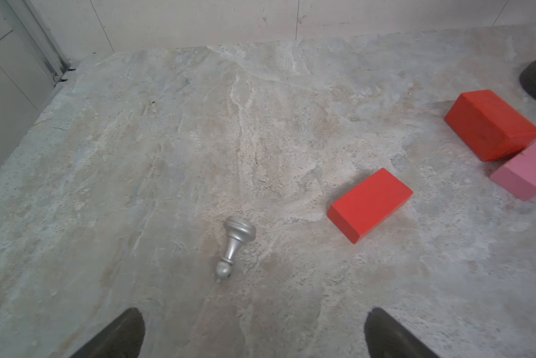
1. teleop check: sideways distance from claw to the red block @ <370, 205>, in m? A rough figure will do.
0.08 m to the right
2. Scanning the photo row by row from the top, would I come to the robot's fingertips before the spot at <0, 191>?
no
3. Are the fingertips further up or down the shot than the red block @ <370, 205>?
down
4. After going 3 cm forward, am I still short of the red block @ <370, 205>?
yes
